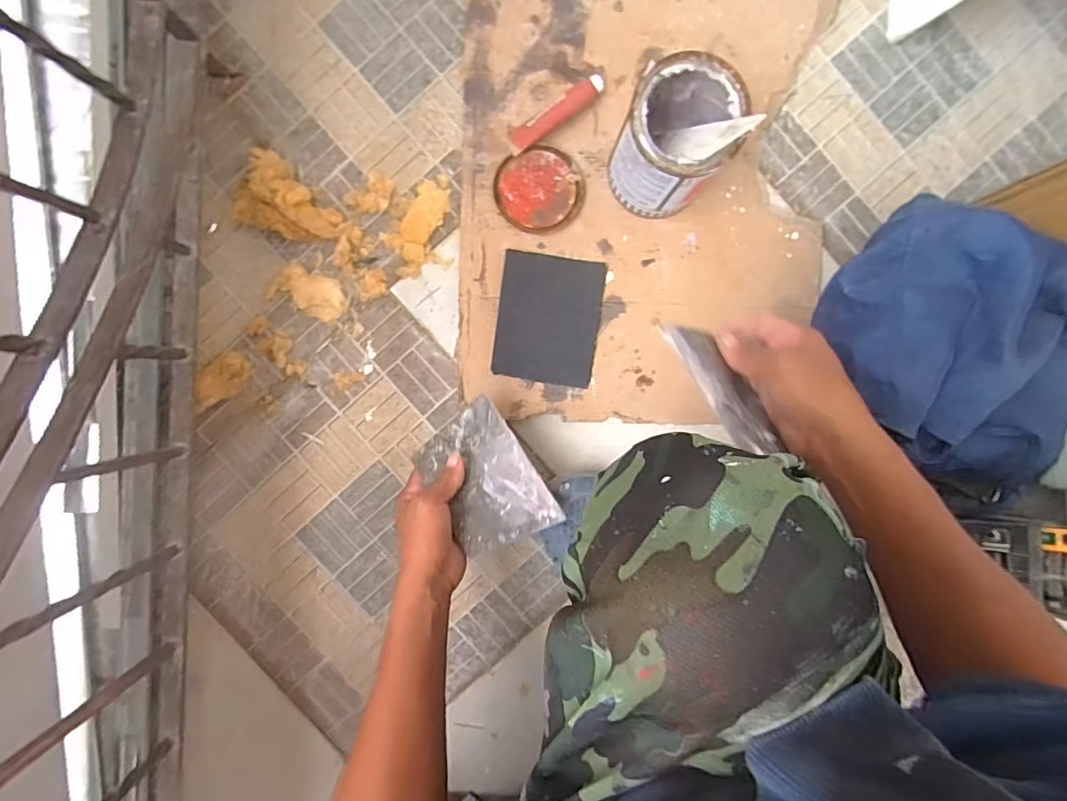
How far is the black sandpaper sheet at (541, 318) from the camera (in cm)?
57.4
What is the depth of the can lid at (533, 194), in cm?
57.8
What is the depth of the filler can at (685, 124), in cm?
51.6
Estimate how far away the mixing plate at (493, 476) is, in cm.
52.1
